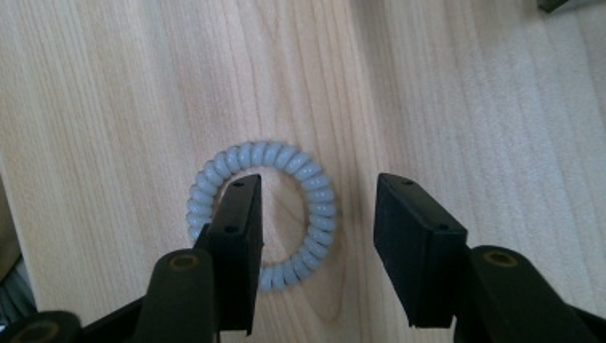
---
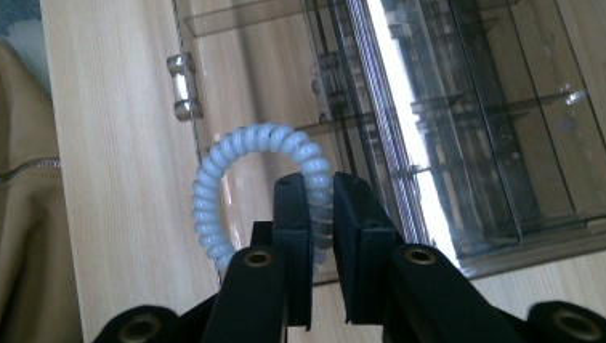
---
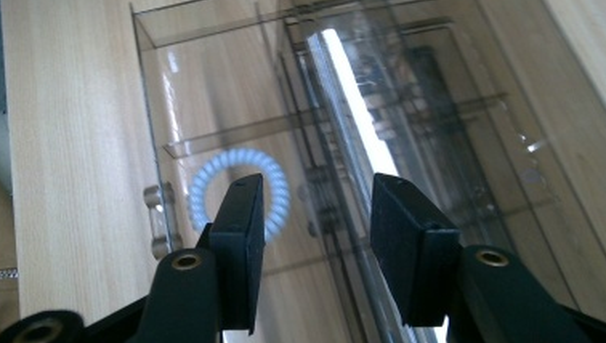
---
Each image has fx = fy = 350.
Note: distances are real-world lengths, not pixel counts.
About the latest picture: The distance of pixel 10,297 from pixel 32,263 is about 4 centimetres.
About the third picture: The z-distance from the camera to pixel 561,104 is 29 centimetres.
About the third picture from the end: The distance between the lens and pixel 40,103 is 13 centimetres.
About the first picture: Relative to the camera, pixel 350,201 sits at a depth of 12 centimetres.
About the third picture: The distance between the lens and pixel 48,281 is 22 centimetres.
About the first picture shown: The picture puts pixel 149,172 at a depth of 13 centimetres.
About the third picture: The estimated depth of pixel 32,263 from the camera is 22 centimetres.
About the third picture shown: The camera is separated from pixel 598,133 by 29 centimetres.
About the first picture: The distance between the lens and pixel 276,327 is 13 centimetres.
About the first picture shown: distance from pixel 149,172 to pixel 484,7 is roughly 13 centimetres
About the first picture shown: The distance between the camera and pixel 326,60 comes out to 12 centimetres.
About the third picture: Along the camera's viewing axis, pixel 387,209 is 9 centimetres out.
